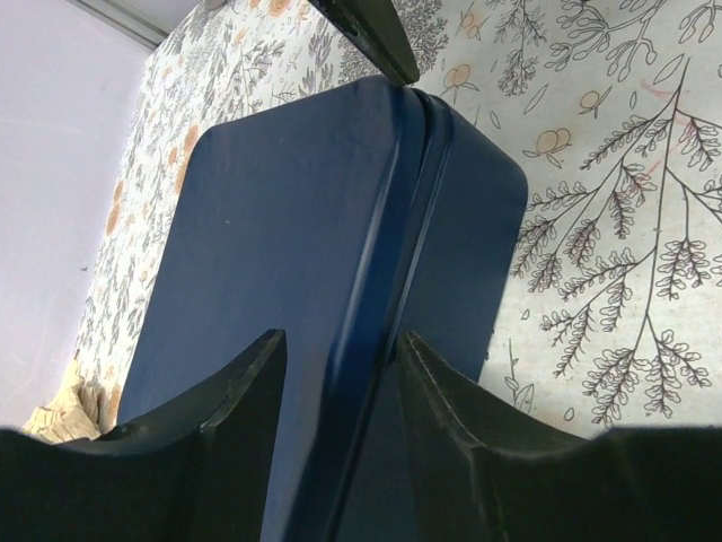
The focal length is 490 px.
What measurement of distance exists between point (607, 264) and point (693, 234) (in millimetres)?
25

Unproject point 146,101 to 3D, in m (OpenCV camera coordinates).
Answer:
(-0.279, -0.220, 0.619)

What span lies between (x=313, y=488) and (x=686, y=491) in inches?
4.86

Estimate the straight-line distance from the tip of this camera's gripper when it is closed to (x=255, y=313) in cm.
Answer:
5.1

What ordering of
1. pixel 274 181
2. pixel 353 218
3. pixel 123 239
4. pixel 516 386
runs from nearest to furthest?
pixel 353 218 → pixel 516 386 → pixel 274 181 → pixel 123 239

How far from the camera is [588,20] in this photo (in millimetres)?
192

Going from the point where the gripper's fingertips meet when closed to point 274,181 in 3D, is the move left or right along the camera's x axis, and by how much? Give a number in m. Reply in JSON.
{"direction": "left", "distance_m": 0.030}

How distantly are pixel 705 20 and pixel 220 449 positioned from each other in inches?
7.68

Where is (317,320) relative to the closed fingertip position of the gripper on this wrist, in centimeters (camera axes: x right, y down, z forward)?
(-0.8, -0.5, 0.5)

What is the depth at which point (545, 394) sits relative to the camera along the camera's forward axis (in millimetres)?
166

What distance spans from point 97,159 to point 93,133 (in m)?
0.035

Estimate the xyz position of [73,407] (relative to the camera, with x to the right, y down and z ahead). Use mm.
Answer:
(-249, 118, 410)

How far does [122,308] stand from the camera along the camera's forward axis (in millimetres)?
485

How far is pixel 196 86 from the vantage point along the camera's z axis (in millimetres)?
493

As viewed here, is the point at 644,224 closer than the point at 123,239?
Yes

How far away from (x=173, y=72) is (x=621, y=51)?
52.2 cm

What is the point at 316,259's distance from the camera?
0.535 feet

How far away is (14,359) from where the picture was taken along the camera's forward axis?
55.4cm

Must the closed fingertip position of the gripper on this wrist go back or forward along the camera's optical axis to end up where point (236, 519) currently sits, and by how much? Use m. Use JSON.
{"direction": "back", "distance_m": 0.065}

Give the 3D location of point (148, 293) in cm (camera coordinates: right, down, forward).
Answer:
(-19.9, 2.1, 44.6)

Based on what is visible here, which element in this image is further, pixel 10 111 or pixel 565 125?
pixel 10 111

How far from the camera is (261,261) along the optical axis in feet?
0.631

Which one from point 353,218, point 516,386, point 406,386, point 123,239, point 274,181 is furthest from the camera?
point 123,239

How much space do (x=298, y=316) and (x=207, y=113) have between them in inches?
14.04

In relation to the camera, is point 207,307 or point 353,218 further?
point 207,307

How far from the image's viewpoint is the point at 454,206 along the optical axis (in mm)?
159

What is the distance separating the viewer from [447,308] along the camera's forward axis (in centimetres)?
16.4
